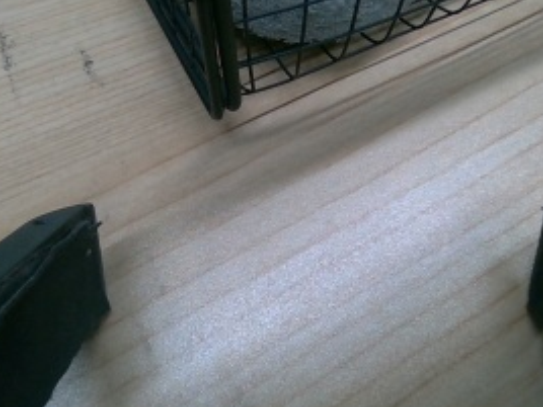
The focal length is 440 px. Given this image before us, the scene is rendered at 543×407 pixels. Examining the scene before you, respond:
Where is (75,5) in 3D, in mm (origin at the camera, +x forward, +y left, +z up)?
(136, 61, 62)

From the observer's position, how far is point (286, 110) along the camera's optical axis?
4.67 inches

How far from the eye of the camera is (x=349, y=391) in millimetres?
89

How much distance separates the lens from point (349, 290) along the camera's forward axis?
0.098m

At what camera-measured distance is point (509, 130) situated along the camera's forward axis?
0.379ft

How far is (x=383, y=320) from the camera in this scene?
95mm

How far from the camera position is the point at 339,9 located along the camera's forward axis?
0.109m

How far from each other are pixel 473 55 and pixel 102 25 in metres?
0.111

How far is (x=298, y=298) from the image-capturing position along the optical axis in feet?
0.319

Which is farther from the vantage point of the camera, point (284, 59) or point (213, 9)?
point (284, 59)

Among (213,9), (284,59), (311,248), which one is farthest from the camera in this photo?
(284,59)

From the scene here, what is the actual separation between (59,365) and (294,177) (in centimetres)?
6.5

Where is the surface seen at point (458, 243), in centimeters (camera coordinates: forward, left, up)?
(10.2, -4.3, -0.9)

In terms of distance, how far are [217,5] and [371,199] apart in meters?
0.057

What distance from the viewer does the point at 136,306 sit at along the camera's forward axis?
0.097 meters

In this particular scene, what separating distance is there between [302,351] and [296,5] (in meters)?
0.077

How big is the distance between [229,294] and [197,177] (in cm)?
3.1

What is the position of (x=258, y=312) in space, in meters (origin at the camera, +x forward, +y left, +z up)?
(0.096, 0.003, -0.024)

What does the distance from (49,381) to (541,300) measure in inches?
3.65

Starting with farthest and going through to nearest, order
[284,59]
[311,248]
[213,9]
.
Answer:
[284,59] > [311,248] > [213,9]

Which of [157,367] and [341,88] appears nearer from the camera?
[157,367]

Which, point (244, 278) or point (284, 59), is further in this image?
point (284, 59)

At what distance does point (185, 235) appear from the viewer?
103 millimetres
